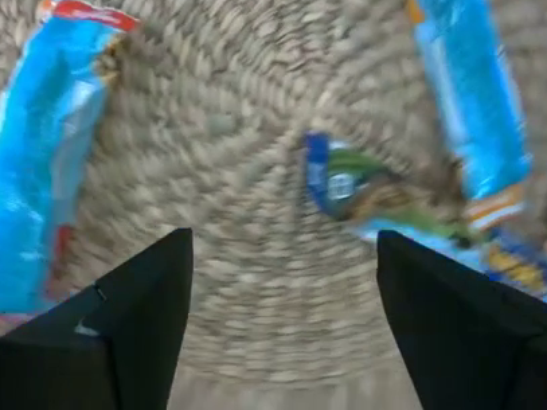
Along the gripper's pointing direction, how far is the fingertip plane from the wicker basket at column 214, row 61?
3.5 inches

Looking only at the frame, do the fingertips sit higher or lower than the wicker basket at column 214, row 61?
lower

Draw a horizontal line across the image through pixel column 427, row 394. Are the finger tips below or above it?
above

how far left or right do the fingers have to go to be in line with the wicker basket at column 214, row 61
0.9 inches left

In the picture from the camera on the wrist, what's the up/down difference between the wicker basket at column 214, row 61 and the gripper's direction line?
1.5 inches up

